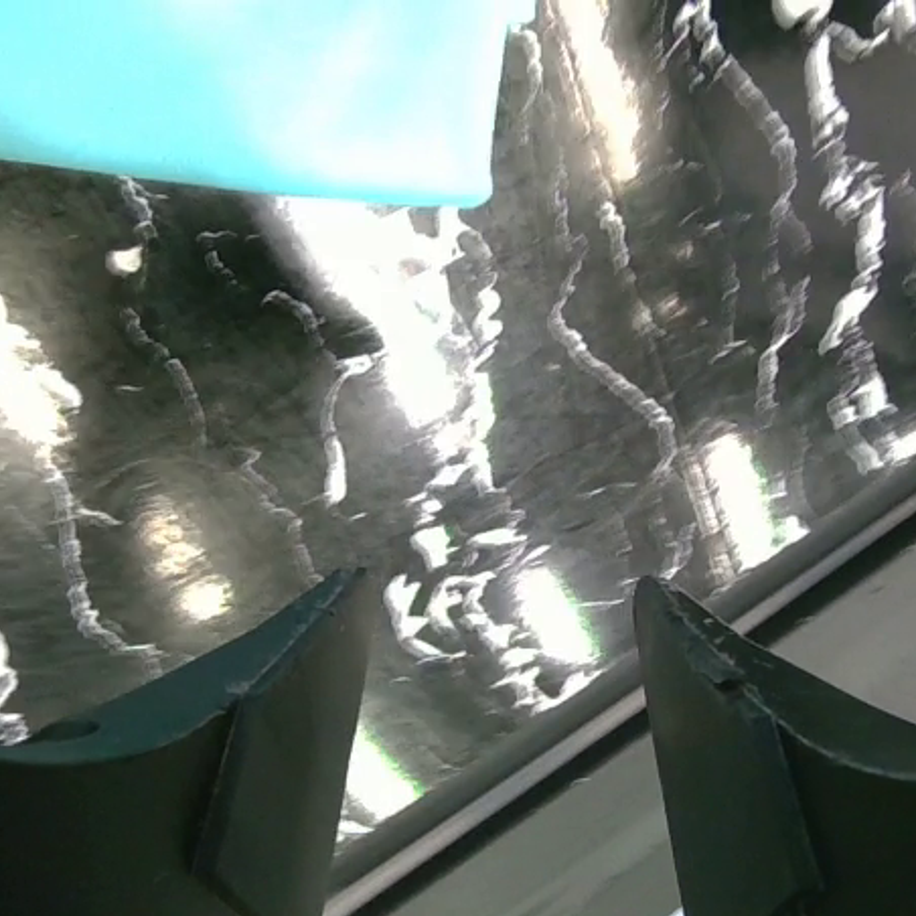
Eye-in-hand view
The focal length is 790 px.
(1) How much approach distance remains between the fingertips and the teal cloth at [359, 100]?
Solution: 82 mm.
(2) In image terms, is the teal cloth at [359, 100] left of the end effector?
Solution: Yes.
